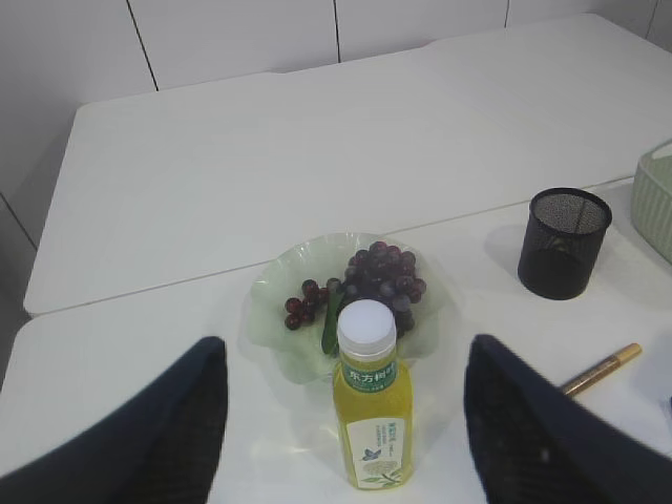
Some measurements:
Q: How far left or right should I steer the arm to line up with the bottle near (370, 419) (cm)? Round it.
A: right: 2 centimeters
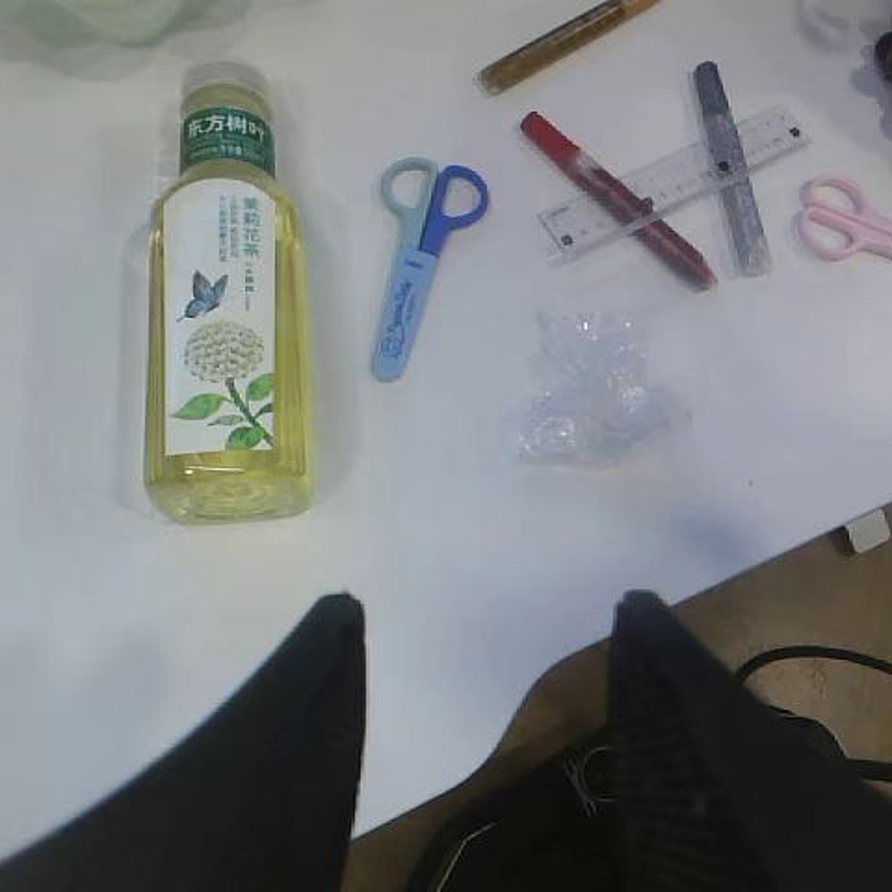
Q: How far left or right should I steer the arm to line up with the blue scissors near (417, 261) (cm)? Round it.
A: left: 3 centimeters
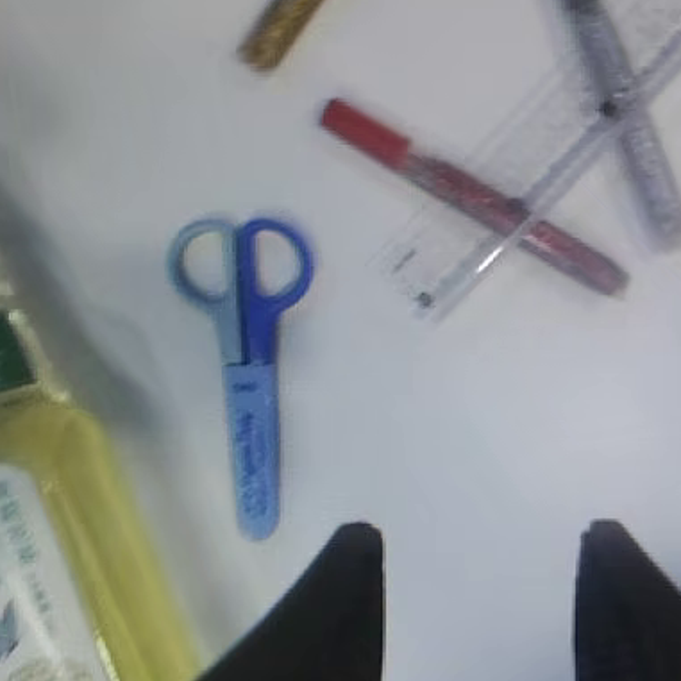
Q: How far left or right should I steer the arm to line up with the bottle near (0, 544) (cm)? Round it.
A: left: 15 centimeters
